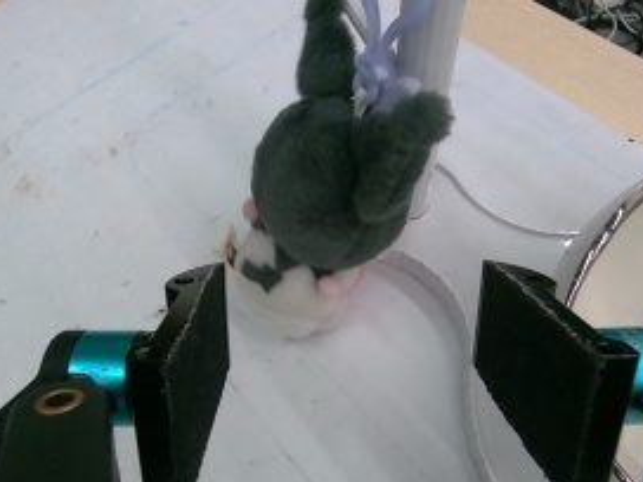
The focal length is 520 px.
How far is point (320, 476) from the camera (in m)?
0.209
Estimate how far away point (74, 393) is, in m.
0.069
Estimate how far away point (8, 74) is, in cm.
34.8
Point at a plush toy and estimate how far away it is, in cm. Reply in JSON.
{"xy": [346, 142], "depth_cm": 16.6}
